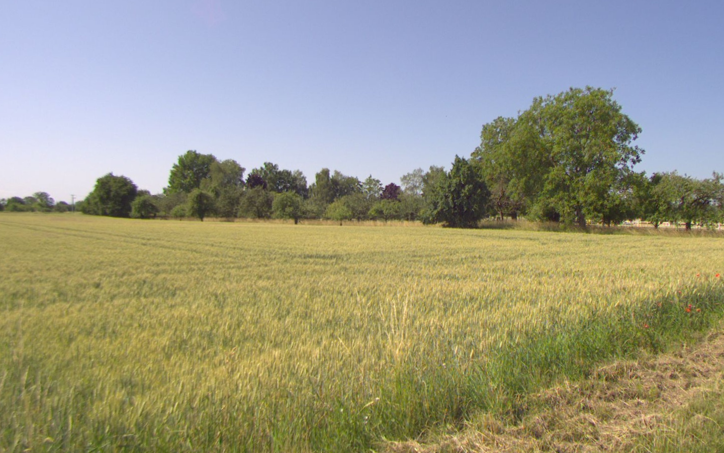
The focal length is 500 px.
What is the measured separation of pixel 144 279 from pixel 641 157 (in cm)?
5157

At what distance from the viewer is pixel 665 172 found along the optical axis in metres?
46.0

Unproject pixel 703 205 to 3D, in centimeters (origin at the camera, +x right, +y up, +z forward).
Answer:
(2939, 171, 4143)

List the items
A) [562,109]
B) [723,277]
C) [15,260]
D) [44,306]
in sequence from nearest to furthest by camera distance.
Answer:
[44,306], [723,277], [15,260], [562,109]

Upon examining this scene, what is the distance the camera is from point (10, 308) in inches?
290

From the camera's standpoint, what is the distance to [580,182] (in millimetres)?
46763

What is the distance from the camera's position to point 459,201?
51740 millimetres

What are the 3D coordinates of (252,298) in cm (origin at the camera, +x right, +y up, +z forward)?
(-177, -113, 824)

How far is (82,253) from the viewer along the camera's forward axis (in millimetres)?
16875

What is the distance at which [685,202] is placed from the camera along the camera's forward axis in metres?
47.8

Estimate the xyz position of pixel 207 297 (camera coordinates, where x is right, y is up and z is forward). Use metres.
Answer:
(-2.64, -1.18, 8.75)

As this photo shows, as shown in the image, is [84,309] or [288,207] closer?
[84,309]

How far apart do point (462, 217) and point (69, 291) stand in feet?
151

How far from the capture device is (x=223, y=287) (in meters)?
8.98

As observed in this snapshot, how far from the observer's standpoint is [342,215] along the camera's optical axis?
222ft

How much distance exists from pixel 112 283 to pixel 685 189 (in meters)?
46.5

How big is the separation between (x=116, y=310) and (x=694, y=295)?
8466 mm

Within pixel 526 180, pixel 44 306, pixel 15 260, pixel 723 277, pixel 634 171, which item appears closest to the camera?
pixel 44 306

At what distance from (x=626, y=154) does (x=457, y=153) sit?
17.9 m

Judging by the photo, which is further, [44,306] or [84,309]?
[44,306]

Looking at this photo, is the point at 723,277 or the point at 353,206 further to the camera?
the point at 353,206

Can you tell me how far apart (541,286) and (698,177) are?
45.1 meters

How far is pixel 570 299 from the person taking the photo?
6.84 m
